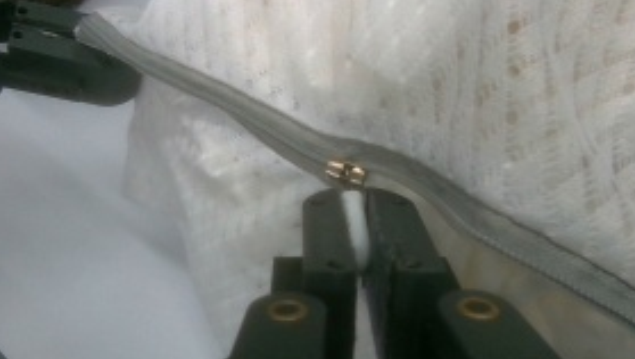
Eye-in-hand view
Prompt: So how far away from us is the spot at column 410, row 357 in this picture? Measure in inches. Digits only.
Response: 2.9

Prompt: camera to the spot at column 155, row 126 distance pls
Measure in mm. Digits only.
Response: 148

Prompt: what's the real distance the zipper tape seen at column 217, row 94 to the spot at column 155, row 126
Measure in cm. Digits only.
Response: 4.6

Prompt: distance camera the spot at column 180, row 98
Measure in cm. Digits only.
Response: 13.2

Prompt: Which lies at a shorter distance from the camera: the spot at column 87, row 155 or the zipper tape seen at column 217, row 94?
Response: zipper tape seen at column 217, row 94

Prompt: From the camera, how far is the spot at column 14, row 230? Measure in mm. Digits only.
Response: 247

